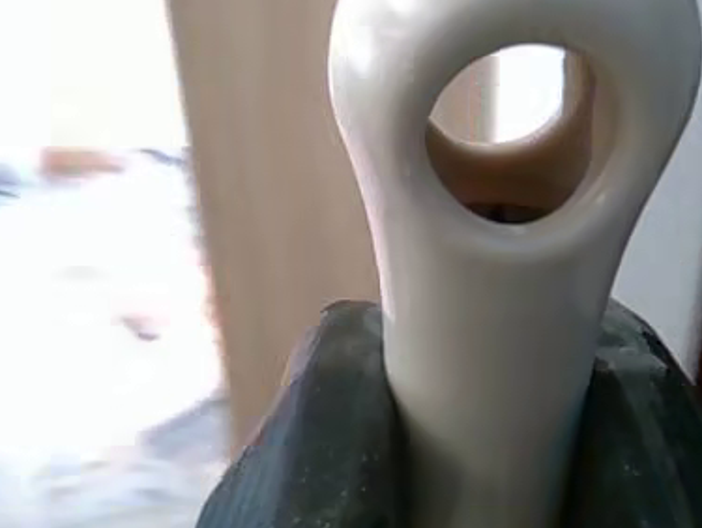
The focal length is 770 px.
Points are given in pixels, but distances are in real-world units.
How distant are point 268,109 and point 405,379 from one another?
104.3 cm

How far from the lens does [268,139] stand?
1.098 m

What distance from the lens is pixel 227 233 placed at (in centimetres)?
115.9

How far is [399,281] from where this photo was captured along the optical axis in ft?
0.219

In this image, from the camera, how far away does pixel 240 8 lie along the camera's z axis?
40.84 inches

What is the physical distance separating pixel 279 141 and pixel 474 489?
104.9cm

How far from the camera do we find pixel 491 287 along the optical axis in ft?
0.202

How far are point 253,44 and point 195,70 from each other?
88mm

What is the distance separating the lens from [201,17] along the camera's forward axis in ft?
3.429

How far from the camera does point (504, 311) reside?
0.062 m

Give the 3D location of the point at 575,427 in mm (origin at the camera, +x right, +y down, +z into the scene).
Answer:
(22, 16, 73)

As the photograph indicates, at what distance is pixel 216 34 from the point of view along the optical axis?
1.051 metres

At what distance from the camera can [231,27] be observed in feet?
3.434

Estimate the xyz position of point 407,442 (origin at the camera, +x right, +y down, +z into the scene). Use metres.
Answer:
(0.005, 0.017, 0.070)

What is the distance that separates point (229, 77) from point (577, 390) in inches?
41.37

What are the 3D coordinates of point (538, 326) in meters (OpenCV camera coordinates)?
(0.016, 0.005, 0.063)
